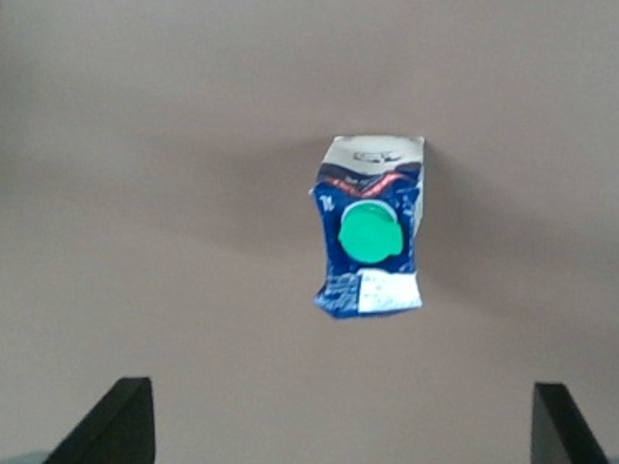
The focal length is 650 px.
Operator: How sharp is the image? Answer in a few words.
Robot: Slightly soft and grainy.
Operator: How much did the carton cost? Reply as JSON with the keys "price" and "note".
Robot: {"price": null, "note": "The price can't be told from the photo."}
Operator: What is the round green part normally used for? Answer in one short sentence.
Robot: It is a cap used to open and close the carton.
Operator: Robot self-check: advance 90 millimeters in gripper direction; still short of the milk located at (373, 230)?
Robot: Yes
